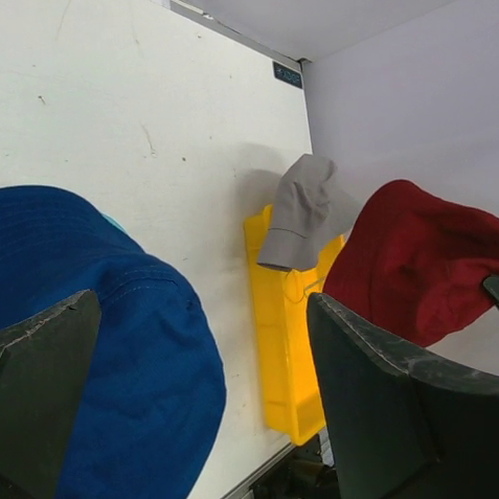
If the image gets a direction arrow showing which way the blue hat must move to reach the gripper, does it point right or left?
Answer:
right
Which side of the blue hat is its far side from the gripper, left or right, as the camera sees it?
Answer:
left
